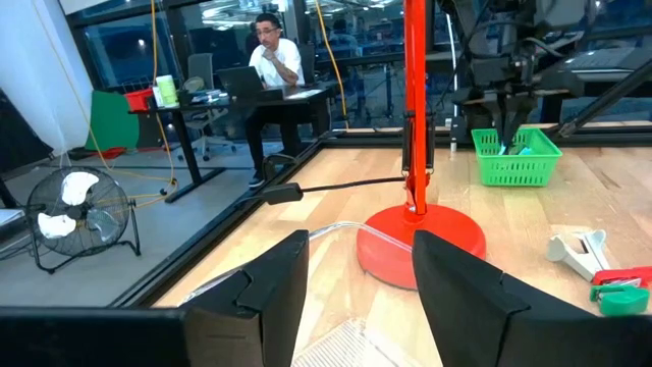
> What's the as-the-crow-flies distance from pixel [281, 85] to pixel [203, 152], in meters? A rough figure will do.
Going straight from pixel [281, 85] to pixel [203, 152] covers 1.6 metres.
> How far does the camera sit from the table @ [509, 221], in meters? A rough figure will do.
The distance from the camera to the table @ [509, 221] comes out to 0.4 metres.
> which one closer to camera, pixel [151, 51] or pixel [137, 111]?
Comparing pixel [151, 51] and pixel [137, 111], the smaller distance from the camera belongs to pixel [137, 111].
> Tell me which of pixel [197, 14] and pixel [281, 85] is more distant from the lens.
Between pixel [197, 14] and pixel [281, 85], the greater distance from the camera belongs to pixel [197, 14].
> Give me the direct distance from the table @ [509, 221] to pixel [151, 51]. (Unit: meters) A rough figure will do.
The table @ [509, 221] and pixel [151, 51] are 4.4 metres apart.
